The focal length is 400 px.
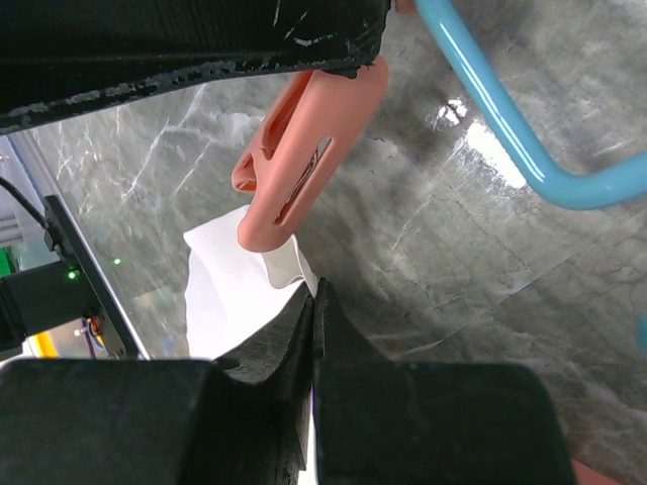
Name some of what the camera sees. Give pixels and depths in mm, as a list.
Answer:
- orange clip [303,162]: 86 mm

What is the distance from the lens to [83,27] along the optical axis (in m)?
0.058

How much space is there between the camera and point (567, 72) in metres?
0.082

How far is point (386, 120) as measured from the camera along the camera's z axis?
0.115m

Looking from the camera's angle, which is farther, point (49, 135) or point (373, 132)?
point (49, 135)

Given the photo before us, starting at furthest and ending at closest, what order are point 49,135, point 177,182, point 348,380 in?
1. point 49,135
2. point 177,182
3. point 348,380

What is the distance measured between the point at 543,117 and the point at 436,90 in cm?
2.7

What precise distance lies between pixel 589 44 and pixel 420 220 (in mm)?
57

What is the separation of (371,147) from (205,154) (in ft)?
0.323

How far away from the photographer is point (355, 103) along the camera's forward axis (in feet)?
0.255

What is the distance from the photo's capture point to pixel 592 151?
3.25 inches

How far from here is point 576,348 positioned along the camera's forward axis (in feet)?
0.315

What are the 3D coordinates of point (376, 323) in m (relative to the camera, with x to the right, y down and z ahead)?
(0.016, 0.030, 0.142)

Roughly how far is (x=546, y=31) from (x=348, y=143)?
0.047 metres

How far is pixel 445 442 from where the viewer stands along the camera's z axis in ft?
0.098

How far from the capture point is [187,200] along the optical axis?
21.5 cm

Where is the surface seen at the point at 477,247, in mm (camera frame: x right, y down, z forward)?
(39, 2, 107)

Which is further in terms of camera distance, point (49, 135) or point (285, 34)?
point (49, 135)
